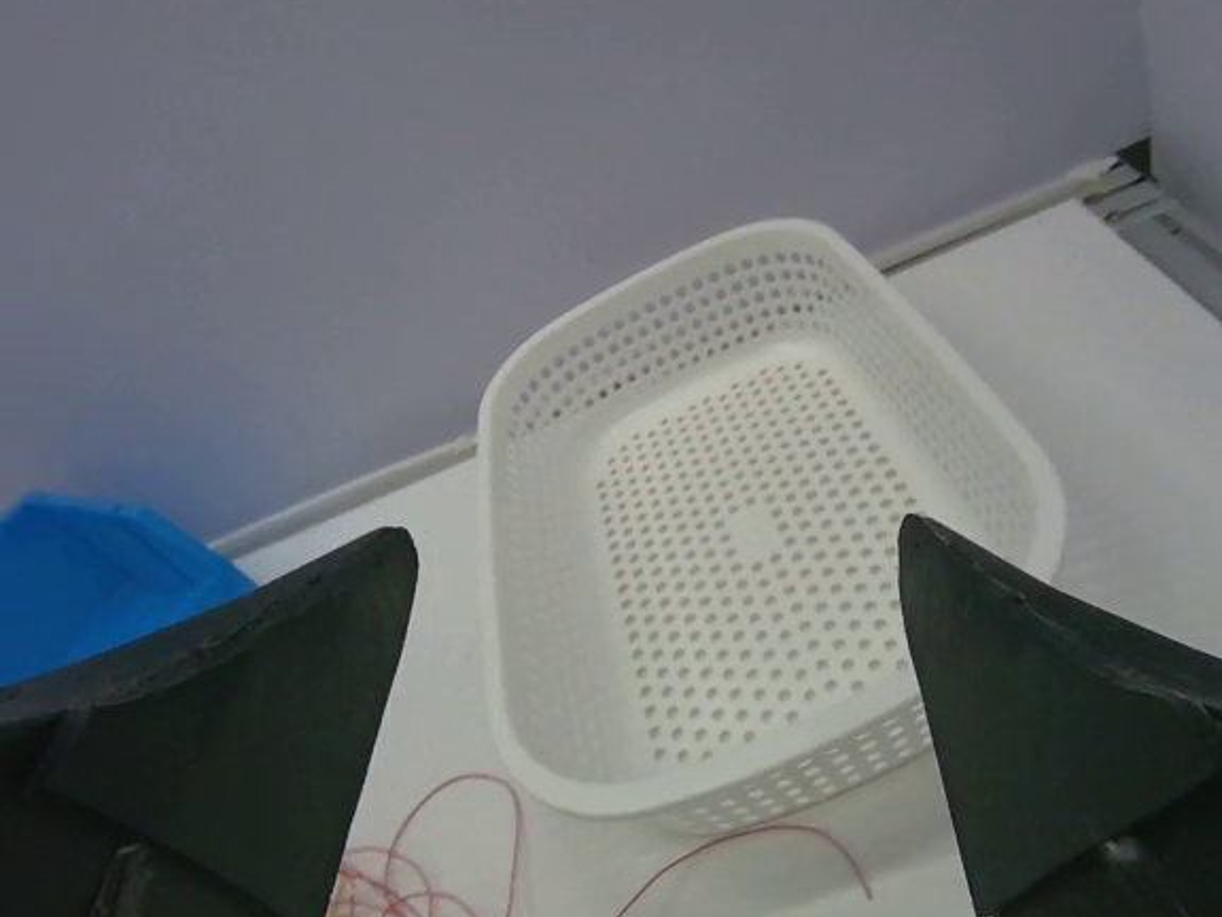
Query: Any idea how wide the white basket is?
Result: ~0.236 m
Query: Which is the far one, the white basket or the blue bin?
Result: The blue bin
